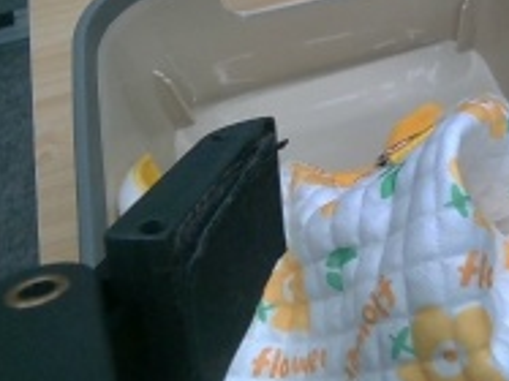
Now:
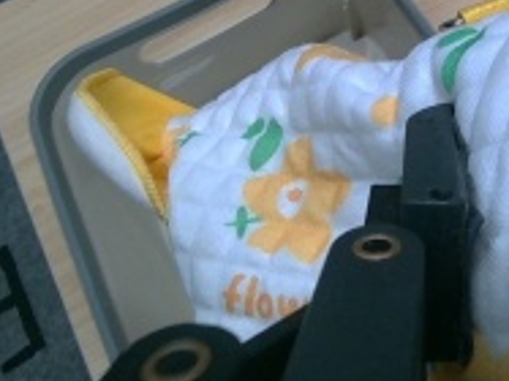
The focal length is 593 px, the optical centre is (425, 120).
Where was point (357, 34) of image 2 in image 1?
[464, 45]
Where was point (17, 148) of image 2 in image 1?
[45, 84]
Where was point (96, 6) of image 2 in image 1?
out of view
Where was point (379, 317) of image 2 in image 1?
on the gripper
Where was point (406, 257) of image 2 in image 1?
on the gripper
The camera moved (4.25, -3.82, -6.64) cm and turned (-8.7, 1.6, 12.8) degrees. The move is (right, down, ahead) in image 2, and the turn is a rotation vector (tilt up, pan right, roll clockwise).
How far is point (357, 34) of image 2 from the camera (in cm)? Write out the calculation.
In image 1: (464, 45)
Lens distortion: small
Without the rotation = (464, 45) rotated by (8.7, -1.6, -12.8) degrees = (420, -53)
Parallax in y = -53 − 34 = -87 px
Pixels from centre = -53 − 120 = -173 px
Depth = (focal length × move down − pixels from centre × move ahead) / parallax = (593 × (-3.82) − (-173) × (-6.64)) / (-87) = (-2265.26 − 1148.72) / (-87) = -3413.98 / (-87) = 39.2 cm
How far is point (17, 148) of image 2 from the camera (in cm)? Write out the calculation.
In image 1: (45, 84)
Lens distortion: small
Without the rotation = (45, 84) rotated by (8.7, -1.6, -12.8) degrees = (9, 82)
Parallax in y = 82 − 148 = -66 px
Pixels from centre = 82 − 120 = -38 px
Depth = (focal length × move down − pixels from centre × move ahead) / parallax = (593 × (-3.82) − (-38) × (-6.64)) / (-66) = (-2265.26 − 252.32) / (-66) = -2517.58 / (-66) = 38.1 cm
